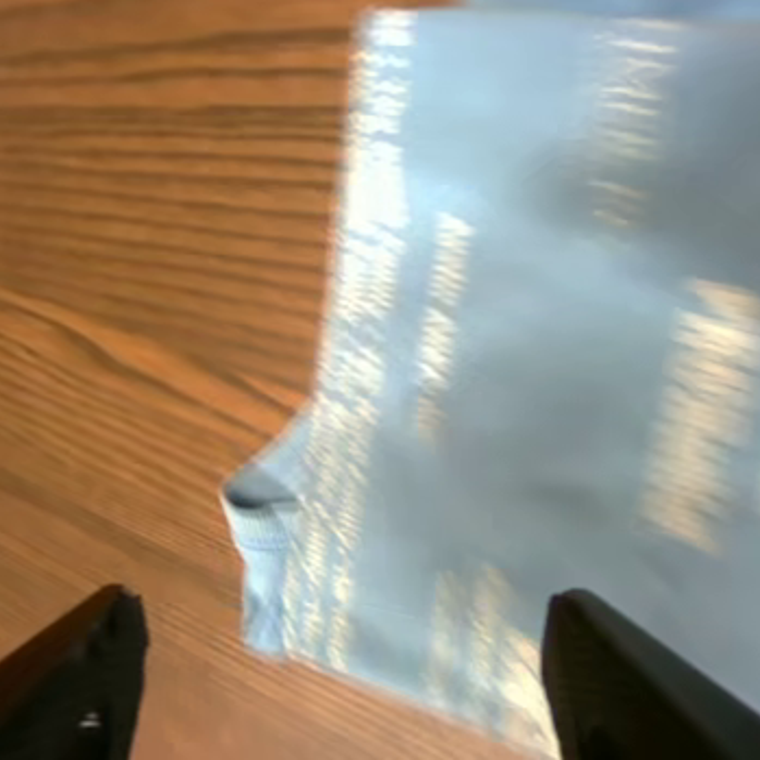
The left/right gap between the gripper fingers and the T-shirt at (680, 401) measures 8 cm to the right.
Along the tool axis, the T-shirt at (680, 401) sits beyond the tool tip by 8 cm.
